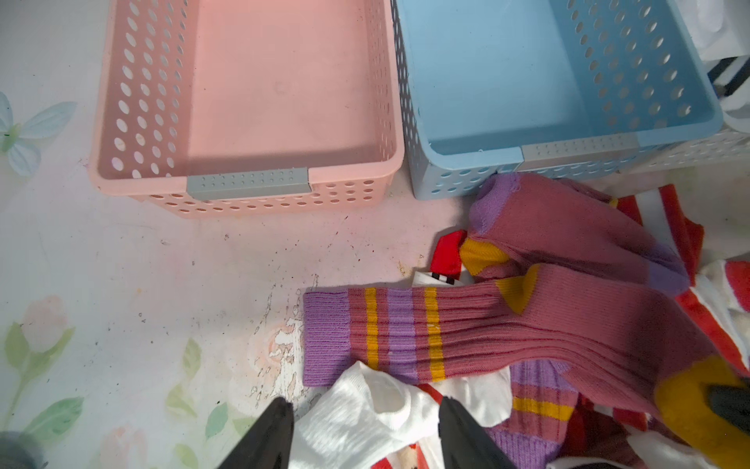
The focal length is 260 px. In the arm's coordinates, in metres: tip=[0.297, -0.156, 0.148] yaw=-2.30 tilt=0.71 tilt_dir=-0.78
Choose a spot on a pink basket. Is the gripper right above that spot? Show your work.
Pink basket: pixel (248, 114)
Going straight down, the gripper lands at: (361, 354)
Gap right in the picture ≈ -0.118 m
Gap up in the picture ≈ 0.222 m
Picture right, in the arm's axes = (cos(yaw), sin(yaw)) = (cos(-2.30), sin(-2.30)) = (-0.666, -0.746)
Picture up, in the arm's axes = (-sin(yaw), cos(yaw)) = (0.746, -0.666)
Move = gap right × picture right + gap up × picture up = -0.118 × (-0.666, -0.746) + 0.222 × (0.746, -0.666) = (0.244, -0.060) m
Target = tip + move = (0.297, -0.156) + (0.244, -0.060) = (0.541, -0.216) m
Length of the move = √(0.244² + (-0.060)²) = 0.251 m
Lined up (within 0.02 m)? 0.251 ≥ 0.02, so no
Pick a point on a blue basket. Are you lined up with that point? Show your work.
Blue basket: pixel (558, 88)
Going straight down, the gripper lands at: (361, 354)
Gap right in the picture ≈ 0.209 m
Gap up in the picture ≈ 0.246 m
Picture right, in the arm's axes = (cos(yaw), sin(yaw)) = (cos(-2.30), sin(-2.30)) = (-0.666, -0.746)
Picture up, in the arm's axes = (-sin(yaw), cos(yaw)) = (0.746, -0.666)
Move = gap right × picture right + gap up × picture up = 0.209 × (-0.666, -0.746) + 0.246 × (0.746, -0.666) = (0.044, -0.320) m
Target = tip + move = (0.297, -0.156) + (0.044, -0.320) = (0.341, -0.476) m
Length of the move = √(0.044² + (-0.320)²) = 0.323 m
Lined up (within 0.02 m)? 0.323 ≥ 0.02, so no
